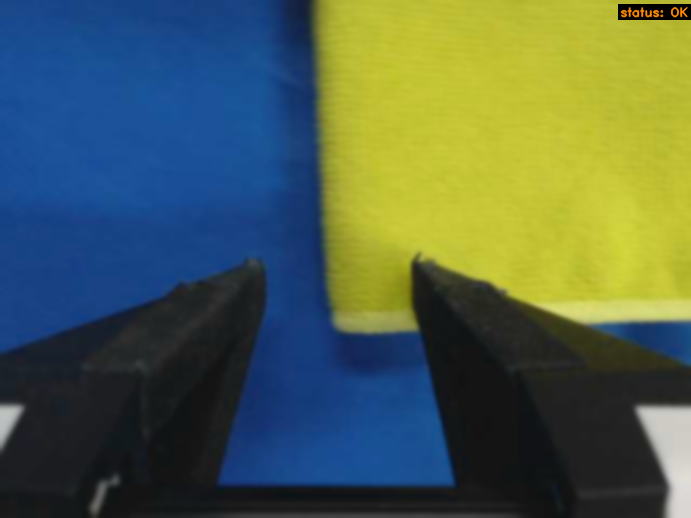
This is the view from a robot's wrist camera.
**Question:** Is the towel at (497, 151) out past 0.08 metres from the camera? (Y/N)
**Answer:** Y

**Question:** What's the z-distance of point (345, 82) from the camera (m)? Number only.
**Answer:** 0.157

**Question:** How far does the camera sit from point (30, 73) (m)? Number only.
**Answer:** 0.160

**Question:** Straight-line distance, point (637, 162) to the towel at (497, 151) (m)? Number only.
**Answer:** 0.035

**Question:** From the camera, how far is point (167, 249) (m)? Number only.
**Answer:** 0.159

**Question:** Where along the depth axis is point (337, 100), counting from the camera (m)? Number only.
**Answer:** 0.157

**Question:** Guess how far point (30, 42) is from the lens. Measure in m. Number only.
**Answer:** 0.160

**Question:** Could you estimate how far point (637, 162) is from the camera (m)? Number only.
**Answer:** 0.164

